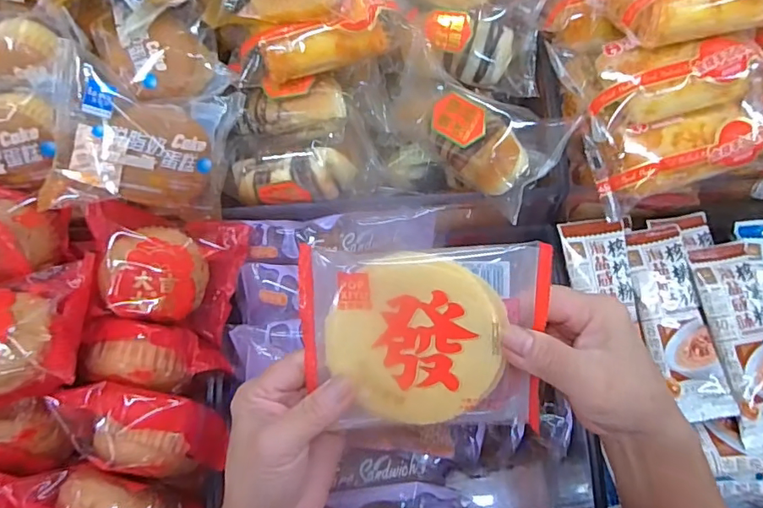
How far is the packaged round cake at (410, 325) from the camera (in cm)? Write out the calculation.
Edges: (300, 328), (545, 328)
Actual span ≈ 14.5 cm
Apparent span = 545 - 300 = 245 px
Focal length ≈ 520 px
Distance = focal length · actual span / apparent span = 520 · 14.5 / 245 = 30.8 cm
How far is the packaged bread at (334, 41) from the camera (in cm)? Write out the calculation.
Edges: (240, 71), (409, 20)
Actual span ≈ 14.4 cm
Apparent span = √((409 - 240)² + (71 - 20)²) = 177 px
Distance = focal length · actual span / apparent span = 520 · 14.4 / 177 = 42.3 cm
